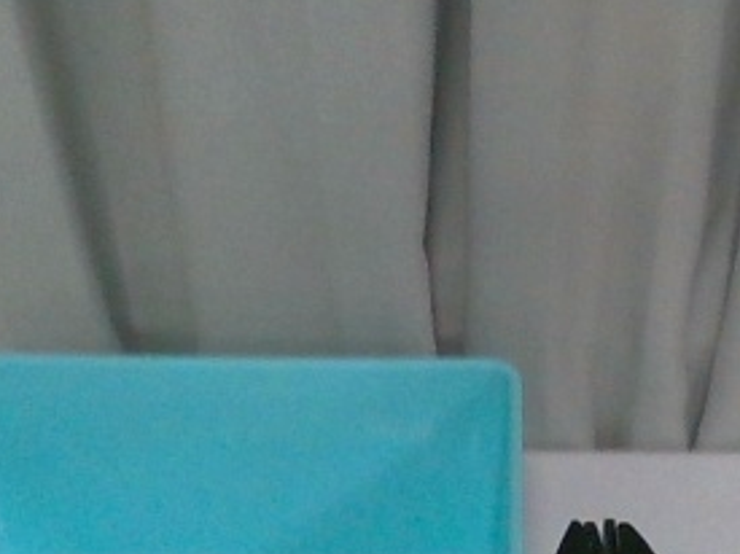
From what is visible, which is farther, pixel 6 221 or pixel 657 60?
pixel 6 221

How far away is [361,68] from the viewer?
0.425 m

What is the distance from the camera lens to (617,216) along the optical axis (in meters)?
0.456

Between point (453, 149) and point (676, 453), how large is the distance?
199mm

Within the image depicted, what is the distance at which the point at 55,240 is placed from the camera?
482mm

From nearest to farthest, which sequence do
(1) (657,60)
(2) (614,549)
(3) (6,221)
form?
(2) (614,549)
(1) (657,60)
(3) (6,221)

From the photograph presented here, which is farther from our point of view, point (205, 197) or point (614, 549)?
point (205, 197)

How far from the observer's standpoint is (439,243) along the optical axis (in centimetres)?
48.3

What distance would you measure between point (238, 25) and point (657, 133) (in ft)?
0.565

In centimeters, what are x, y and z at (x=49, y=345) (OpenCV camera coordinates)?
(-14.9, 3.2, 52.0)

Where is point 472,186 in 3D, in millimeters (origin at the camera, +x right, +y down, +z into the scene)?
(44, -38, 454)

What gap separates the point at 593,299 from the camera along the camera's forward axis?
0.481 metres

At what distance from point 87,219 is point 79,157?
0.029 m

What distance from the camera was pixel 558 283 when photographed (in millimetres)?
477

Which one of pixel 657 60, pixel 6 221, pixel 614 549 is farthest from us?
pixel 6 221

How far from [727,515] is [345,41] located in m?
0.277

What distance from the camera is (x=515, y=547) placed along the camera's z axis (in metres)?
0.336

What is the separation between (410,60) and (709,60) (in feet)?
0.384

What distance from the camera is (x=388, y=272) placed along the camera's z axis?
475 millimetres

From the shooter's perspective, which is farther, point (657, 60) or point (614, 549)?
point (657, 60)

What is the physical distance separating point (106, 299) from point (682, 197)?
26.4 centimetres

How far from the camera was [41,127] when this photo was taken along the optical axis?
45.0cm

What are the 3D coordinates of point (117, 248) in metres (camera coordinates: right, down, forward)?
(-0.114, -0.013, 0.506)
